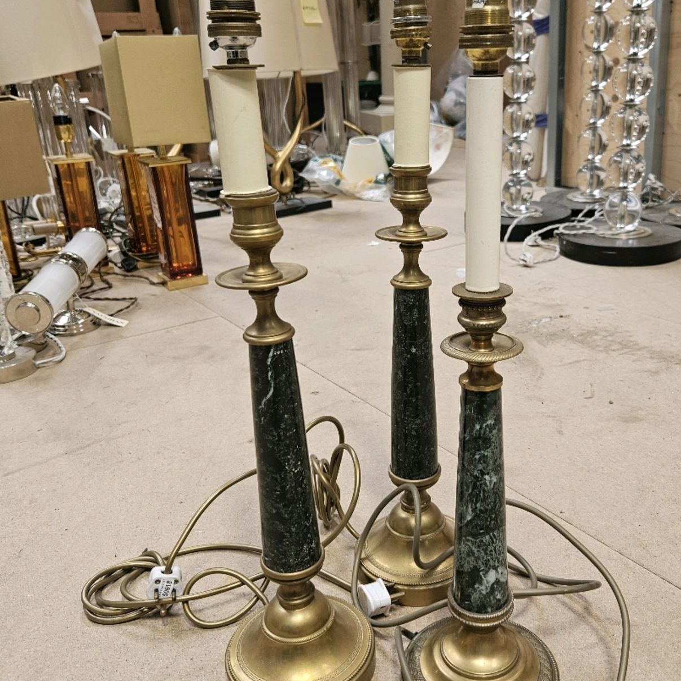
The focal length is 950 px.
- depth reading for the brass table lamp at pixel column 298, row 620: 661 mm
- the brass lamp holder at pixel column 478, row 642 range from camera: 638 mm
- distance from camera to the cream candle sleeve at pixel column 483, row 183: 564 mm
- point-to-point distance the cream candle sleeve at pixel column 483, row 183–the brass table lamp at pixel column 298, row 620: 328 mm
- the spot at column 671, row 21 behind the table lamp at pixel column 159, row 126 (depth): 532 mm
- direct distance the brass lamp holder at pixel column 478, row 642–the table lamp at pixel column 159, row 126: 1050 mm
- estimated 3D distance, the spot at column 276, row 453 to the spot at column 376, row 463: 339 mm
